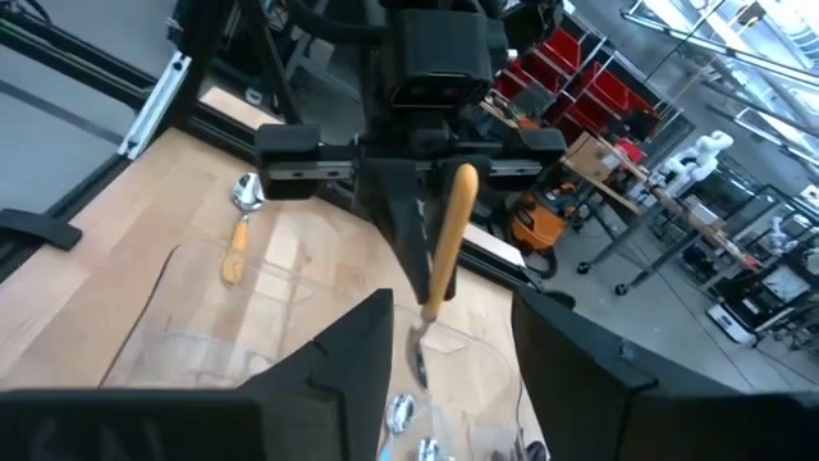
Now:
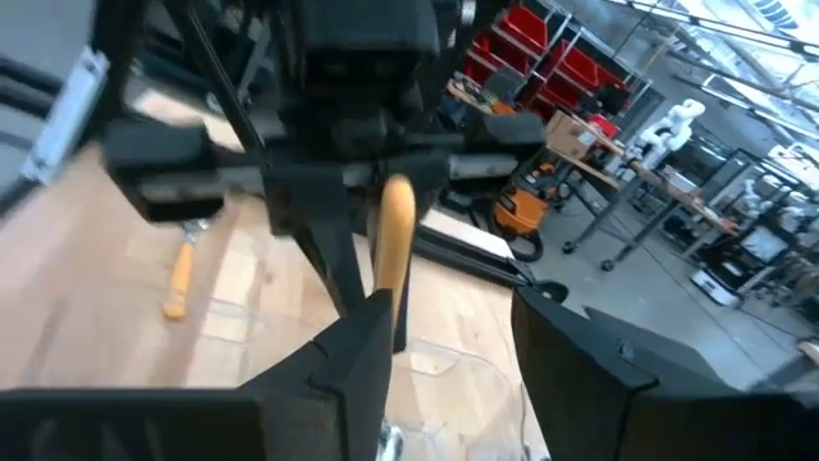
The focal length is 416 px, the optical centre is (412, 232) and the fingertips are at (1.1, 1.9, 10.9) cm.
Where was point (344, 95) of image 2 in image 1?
[419, 110]
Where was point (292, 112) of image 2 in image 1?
[381, 120]
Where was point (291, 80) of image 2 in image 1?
[383, 97]
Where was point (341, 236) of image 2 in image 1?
[410, 213]
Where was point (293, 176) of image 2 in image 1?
[379, 165]
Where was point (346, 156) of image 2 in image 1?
[415, 154]
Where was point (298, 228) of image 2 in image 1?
[376, 206]
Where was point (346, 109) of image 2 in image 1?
[419, 120]
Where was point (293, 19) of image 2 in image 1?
[396, 57]
